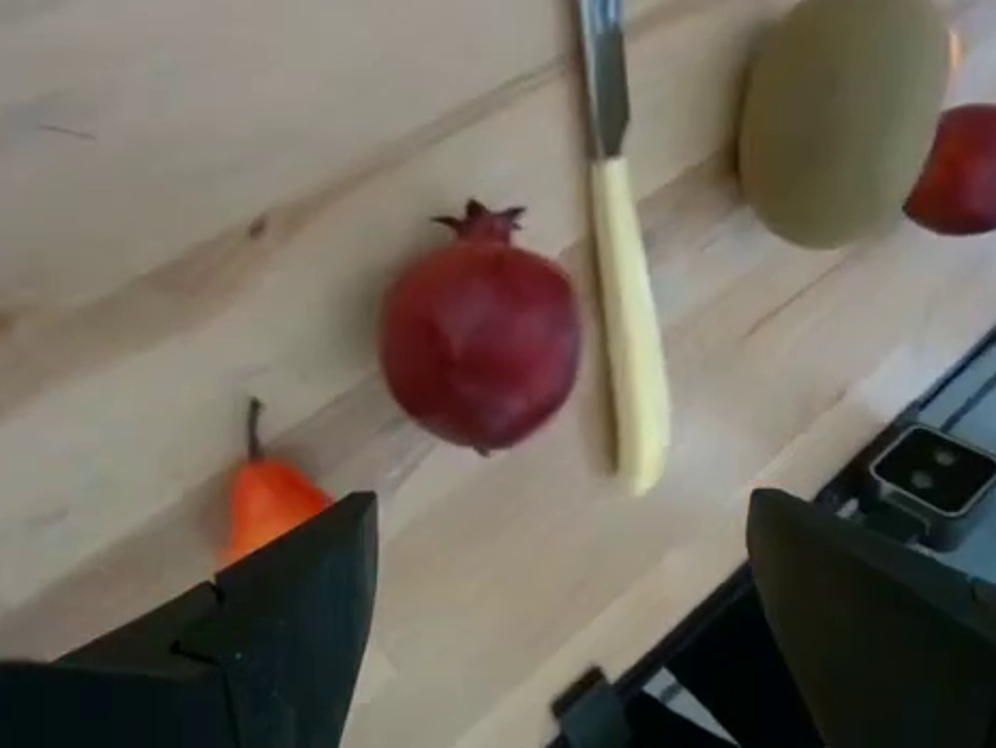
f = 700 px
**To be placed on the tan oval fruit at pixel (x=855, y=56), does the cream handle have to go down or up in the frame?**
up

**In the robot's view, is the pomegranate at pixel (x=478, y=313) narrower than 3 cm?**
No.

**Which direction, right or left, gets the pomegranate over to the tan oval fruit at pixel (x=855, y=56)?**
right

